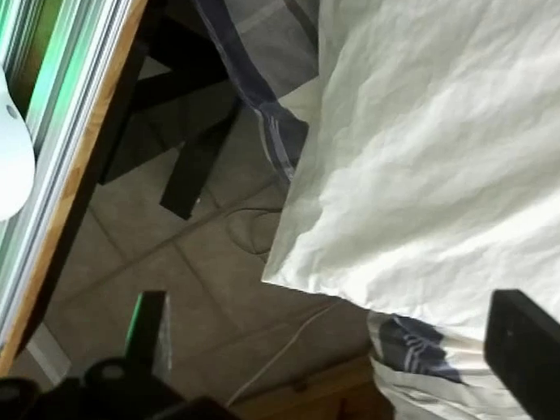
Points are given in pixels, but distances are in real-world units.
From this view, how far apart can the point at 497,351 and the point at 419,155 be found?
320 millimetres

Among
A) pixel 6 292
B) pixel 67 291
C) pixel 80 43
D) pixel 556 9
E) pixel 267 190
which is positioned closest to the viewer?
pixel 556 9

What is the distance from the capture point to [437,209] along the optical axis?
1.567 ft

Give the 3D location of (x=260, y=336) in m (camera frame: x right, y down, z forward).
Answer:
(-0.050, 0.316, 1.476)

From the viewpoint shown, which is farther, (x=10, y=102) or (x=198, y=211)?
(x=198, y=211)

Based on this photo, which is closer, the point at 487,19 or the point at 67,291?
the point at 487,19

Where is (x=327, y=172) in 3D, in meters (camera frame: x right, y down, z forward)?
(0.038, -0.031, 0.504)

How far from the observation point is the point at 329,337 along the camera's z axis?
4.667 ft

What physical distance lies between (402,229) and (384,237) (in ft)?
0.053

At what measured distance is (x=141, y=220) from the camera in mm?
1461

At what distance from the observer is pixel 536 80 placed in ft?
1.384

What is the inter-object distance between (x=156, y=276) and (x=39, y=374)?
0.459 meters

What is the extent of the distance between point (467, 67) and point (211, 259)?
107.3cm

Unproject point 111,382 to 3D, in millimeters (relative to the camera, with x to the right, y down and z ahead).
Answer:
(-31, 32, 107)

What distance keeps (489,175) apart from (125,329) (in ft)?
4.354

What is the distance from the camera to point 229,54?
638 mm

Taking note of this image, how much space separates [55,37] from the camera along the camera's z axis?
48.0 cm

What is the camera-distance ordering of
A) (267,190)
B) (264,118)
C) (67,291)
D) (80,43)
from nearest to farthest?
(80,43) < (264,118) < (267,190) < (67,291)

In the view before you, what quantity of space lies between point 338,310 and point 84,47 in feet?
3.383

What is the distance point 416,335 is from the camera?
653mm

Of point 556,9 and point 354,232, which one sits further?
point 354,232

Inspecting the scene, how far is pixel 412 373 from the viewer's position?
0.688m

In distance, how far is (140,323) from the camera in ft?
0.433
